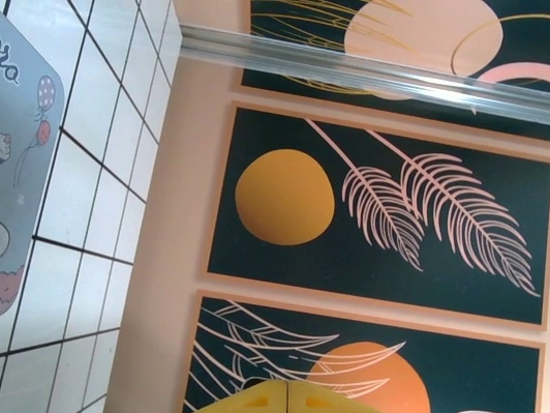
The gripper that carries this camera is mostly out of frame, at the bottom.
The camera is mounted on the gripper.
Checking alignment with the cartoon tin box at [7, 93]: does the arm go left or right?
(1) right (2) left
2
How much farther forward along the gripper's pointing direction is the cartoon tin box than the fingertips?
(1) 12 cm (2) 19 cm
1
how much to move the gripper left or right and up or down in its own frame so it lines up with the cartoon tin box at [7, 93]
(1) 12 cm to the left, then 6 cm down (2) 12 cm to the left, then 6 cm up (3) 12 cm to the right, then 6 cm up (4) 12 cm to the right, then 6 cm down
2
